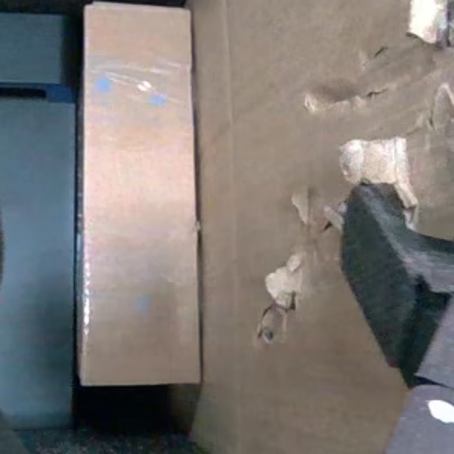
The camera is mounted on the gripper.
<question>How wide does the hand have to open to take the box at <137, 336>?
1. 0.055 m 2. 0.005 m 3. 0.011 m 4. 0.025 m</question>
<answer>1</answer>
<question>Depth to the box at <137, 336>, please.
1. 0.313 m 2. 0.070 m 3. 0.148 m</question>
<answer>1</answer>
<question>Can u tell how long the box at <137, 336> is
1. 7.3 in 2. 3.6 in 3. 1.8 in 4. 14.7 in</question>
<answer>1</answer>
